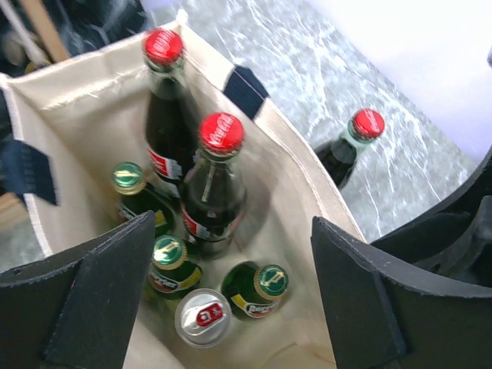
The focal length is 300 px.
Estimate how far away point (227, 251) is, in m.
0.43
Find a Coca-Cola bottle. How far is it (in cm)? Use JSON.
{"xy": [212, 188], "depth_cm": 23.3}
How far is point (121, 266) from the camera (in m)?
0.11
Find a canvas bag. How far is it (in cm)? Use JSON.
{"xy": [78, 111], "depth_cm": 24.6}
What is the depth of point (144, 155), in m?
0.36
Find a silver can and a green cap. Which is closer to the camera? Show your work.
Silver can: pixel (202, 318), depth ≈ 27.6 cm
Green cap: pixel (170, 254), depth ≈ 24.2 cm
Comparison: 24.2 < 27.6
Answer: green cap
